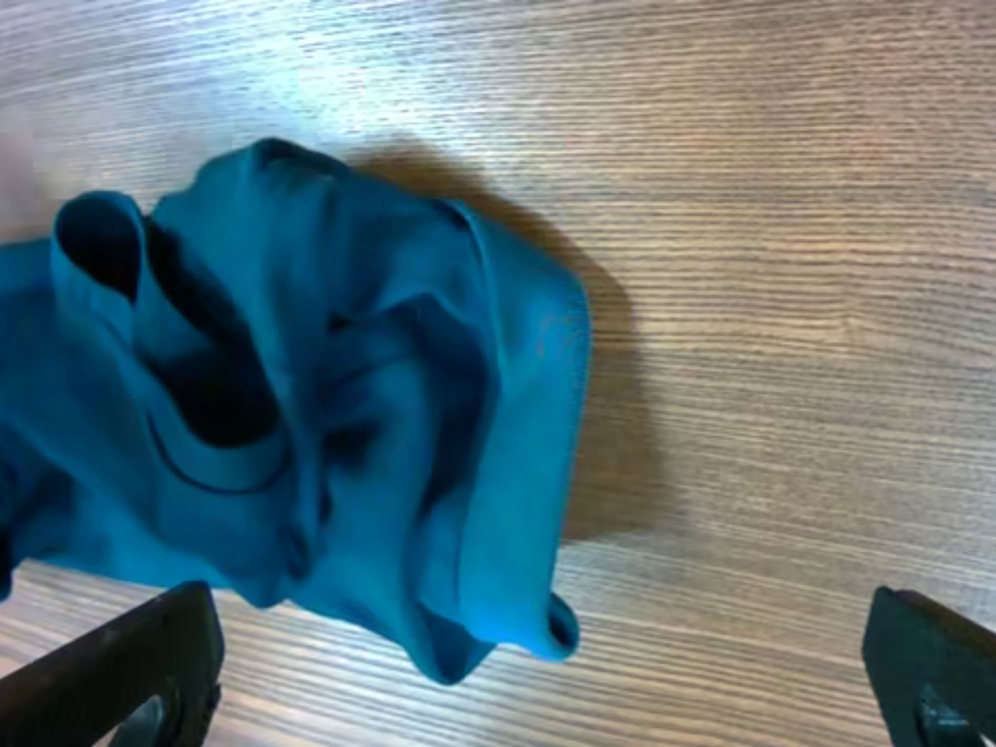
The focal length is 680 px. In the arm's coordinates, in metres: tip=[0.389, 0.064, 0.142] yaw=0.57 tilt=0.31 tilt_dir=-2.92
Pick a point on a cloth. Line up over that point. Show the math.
Cloth: at (243, 386)
Spot straight below the gripper: (686, 336)
Error right in the image ≈ -0.147 m
Error up in the image ≈ -0.018 m
Image right, in the arm's axes = (cos(yaw), sin(yaw)) = (cos(0.57), sin(0.57)) = (0.842, 0.540)
Image up, in the arm's axes = (-sin(yaw), cos(yaw)) = (-0.540, 0.842)
Move = error right × image right + error up × image up = -0.147 × (0.842, 0.540) + (-0.018) × (-0.540, 0.842) = (-0.114, -0.095) m
New position = tip + move = (0.389, 0.064) + (-0.114, -0.095) = (0.275, -0.031) m
Length of the move = √((-0.114)² + (-0.095)²) = 0.148 m
Lined up to begin with (within 0.02 m)? 0.148 ≥ 0.02, so no
